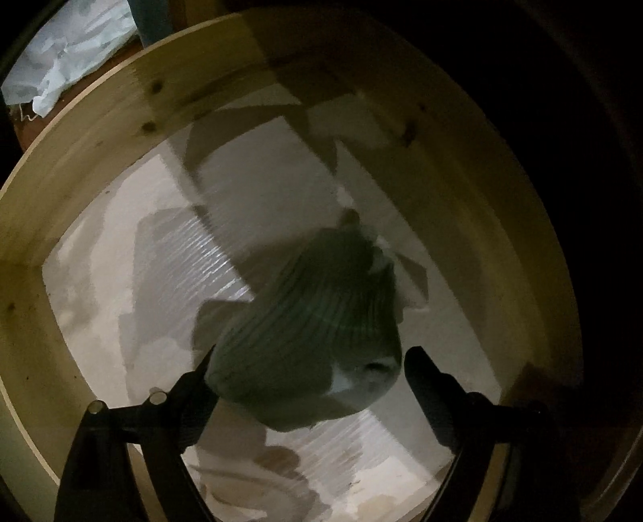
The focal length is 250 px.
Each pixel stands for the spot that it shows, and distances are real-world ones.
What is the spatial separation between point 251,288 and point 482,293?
17.0 cm

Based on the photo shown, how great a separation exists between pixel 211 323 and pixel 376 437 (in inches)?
5.17

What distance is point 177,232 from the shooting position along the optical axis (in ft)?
0.43

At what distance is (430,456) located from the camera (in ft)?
0.47

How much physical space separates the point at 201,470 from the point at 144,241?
158mm

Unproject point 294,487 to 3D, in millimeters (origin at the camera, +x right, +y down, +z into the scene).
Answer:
(-15, 146, 125)

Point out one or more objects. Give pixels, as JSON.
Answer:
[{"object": "pale drawer liner", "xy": [132, 281]}, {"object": "grey ribbed underwear", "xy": [309, 321]}]

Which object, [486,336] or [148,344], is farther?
[486,336]

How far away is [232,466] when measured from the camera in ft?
0.40

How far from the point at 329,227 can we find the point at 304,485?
177mm

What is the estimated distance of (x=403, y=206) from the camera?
15.9 centimetres

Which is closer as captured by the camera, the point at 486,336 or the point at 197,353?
the point at 197,353

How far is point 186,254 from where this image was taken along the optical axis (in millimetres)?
131

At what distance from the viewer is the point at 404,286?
155 mm

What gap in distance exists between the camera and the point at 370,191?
156 millimetres

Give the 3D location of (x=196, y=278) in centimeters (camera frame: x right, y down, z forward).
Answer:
(-7.0, 0.0, 13.2)

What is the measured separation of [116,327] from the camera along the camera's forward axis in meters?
0.12
